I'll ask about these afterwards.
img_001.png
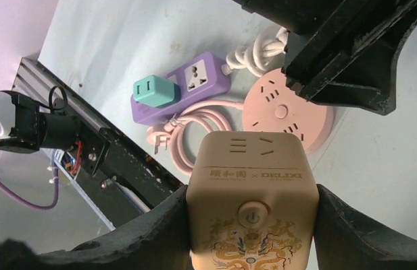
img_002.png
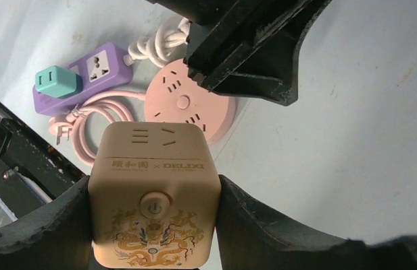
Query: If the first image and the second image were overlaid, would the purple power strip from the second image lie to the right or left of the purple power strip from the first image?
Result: left
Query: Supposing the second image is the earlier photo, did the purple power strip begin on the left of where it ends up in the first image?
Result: yes
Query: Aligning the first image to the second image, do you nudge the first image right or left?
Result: left
